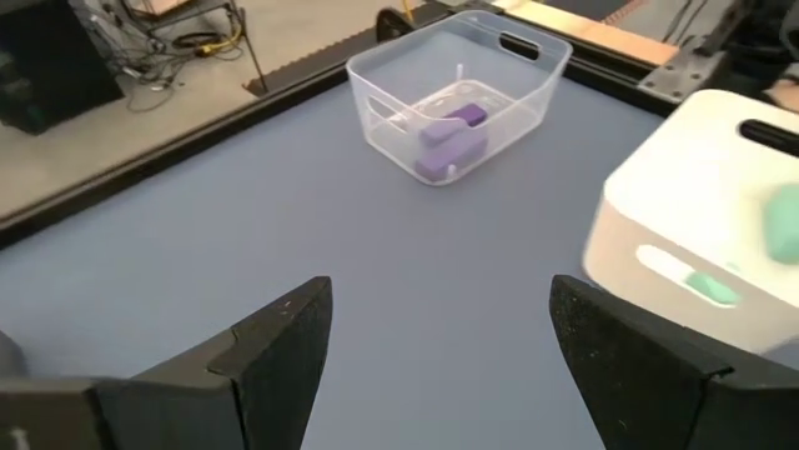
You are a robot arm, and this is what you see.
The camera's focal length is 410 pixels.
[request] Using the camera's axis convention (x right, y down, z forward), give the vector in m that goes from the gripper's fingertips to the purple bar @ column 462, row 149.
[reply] (0.043, -0.090, 0.250)
